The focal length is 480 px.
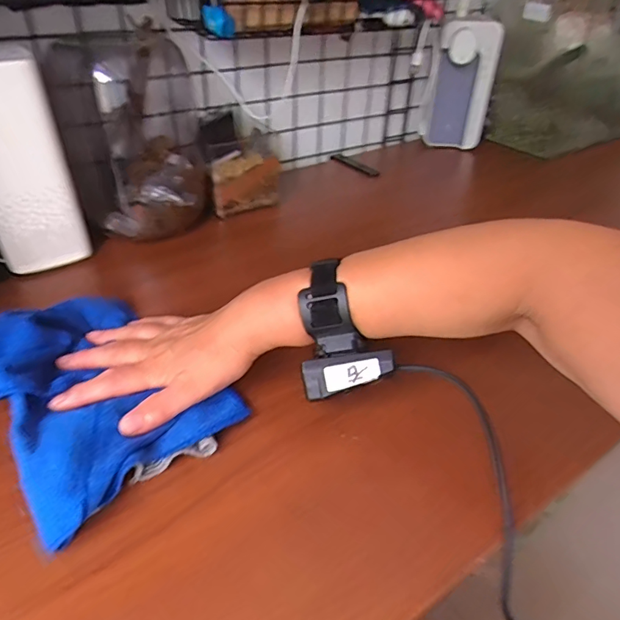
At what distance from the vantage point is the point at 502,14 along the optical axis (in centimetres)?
84.4

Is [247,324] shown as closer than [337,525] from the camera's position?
No

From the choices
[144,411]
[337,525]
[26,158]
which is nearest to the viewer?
[337,525]

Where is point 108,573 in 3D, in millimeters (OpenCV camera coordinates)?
(-117, 153, 279)

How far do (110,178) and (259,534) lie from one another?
418 mm

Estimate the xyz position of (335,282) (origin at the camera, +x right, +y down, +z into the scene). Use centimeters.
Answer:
(1.8, -2.0, 34.0)

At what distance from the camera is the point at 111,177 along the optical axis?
1.750ft

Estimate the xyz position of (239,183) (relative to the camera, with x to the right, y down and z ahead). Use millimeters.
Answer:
(-90, -161, 615)

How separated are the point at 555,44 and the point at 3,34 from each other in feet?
2.546

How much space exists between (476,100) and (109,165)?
22.96 inches

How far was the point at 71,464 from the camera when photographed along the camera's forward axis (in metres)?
0.318

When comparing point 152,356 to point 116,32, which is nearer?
point 152,356

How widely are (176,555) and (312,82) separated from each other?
67.8cm

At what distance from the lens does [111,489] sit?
30.6 centimetres

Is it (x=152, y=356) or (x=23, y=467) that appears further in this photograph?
(x=152, y=356)

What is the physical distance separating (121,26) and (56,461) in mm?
495

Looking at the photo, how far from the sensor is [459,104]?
775 millimetres

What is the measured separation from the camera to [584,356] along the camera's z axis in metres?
0.265

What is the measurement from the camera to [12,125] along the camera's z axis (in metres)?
0.441

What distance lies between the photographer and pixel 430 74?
29.57 inches

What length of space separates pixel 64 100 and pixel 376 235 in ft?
1.635

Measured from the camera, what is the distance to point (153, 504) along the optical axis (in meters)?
0.312

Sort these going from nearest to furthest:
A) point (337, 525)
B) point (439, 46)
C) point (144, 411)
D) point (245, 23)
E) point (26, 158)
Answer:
1. point (337, 525)
2. point (144, 411)
3. point (26, 158)
4. point (245, 23)
5. point (439, 46)
